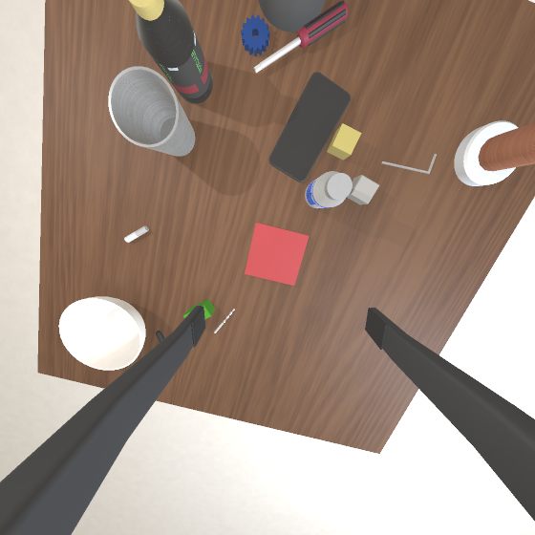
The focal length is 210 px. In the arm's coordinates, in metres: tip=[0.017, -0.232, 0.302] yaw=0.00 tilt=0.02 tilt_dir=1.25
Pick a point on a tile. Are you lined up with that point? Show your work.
Tile: pixel (275, 253)
Spot straight below the gripper: (274, 249)
Gap right in the image ≈ 0.002 m
Gap up in the image ≈ -0.007 m
Image right, in the arm's axes = (cos(yaw), sin(yaw)) = (cos(0.00), sin(0.00)) = (1.000, 0.000)
Image up, in the arm's axes = (-sin(yaw), cos(yaw)) = (0.000, 1.000)
Move = gap right · image right + gap up · image up = 0.002 · (1.000, 0.000) + (-0.007) · (0.000, 1.000) = (0.002, -0.007) m
New position = tip + move = (0.017, -0.232) + (0.002, -0.007) = (0.019, -0.239) m
Distance to move = √(0.002² + (-0.007)²) = 0.007 m
Lined up (within 0.02 m)? 0.007 < 0.02, so yes
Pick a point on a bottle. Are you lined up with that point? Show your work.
Bottle: pixel (328, 190)
Spot straight below the gripper: (274, 249)
Gap right in the image ≈ 0.060 m
Gap up in the image ≈ 0.090 m
Image right, in the arm's axes = (cos(yaw), sin(yaw)) = (cos(0.00), sin(0.00)) = (1.000, 0.000)
Image up, in the arm's axes = (-sin(yaw), cos(yaw)) = (0.000, 1.000)
Move = gap right · image right + gap up · image up = 0.060 · (1.000, 0.000) + 0.090 · (0.000, 1.000) = (0.060, 0.090) m
New position = tip + move = (0.017, -0.232) + (0.060, 0.090) = (0.077, -0.142) m
Distance to move = √(0.060² + 0.090²) = 0.108 m
Lined up (within 0.02 m)? 0.108 ≥ 0.02, so no
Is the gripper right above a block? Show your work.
Block: pixel (362, 190)
Spot straight below the gripper: (274, 249)
Gap right in the image ≈ 0.134 m
Gap up in the image ≈ 0.098 m
Image right, in the arm's axes = (cos(yaw), sin(yaw)) = (cos(0.00), sin(0.00)) = (1.000, 0.000)
Image up, in the arm's axes = (-sin(yaw), cos(yaw)) = (0.000, 1.000)
Move = gap right · image right + gap up · image up = 0.134 · (1.000, 0.000) + 0.098 · (0.000, 1.000) = (0.134, 0.098) m
New position = tip + move = (0.017, -0.232) + (0.134, 0.098) = (0.151, -0.134) m
Distance to move = √(0.134² + 0.098²) = 0.166 m
Lined up (within 0.02 m)? 0.166 ≥ 0.02, so no
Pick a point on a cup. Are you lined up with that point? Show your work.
Cup: pixel (149, 112)
Spot straight below the gripper: (274, 249)
Gap right in the image ≈ -0.181 m
Gap up in the image ≈ 0.200 m
Image right, in the arm's axes = (cos(yaw), sin(yaw)) = (cos(0.00), sin(0.00)) = (1.000, 0.000)
Image up, in the arm's axes = (-sin(yaw), cos(yaw)) = (0.000, 1.000)
Move = gap right · image right + gap up · image up = -0.181 · (1.000, 0.000) + 0.200 · (0.000, 1.000) = (-0.181, 0.200) m
New position = tip + move = (0.017, -0.232) + (-0.181, 0.200) = (-0.164, -0.032) m
Distance to move = √((-0.181)² + 0.200²) = 0.270 m
Lined up (within 0.02 m)? 0.270 ≥ 0.02, so no
